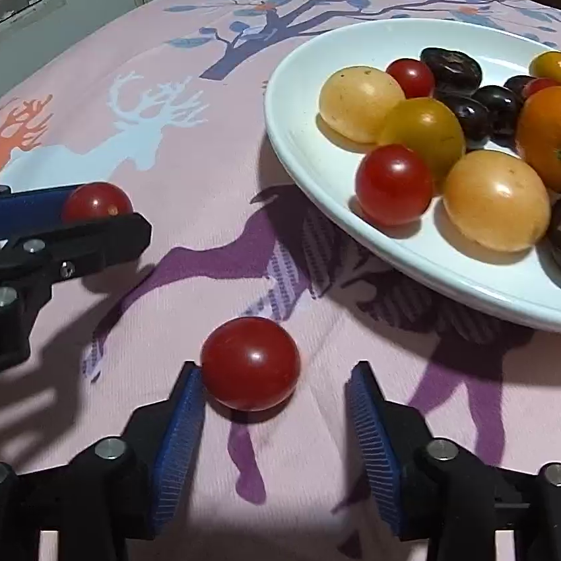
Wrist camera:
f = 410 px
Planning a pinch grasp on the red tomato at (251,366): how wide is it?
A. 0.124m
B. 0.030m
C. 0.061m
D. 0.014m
B.
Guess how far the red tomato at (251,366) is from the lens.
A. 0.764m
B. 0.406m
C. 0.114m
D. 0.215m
C.
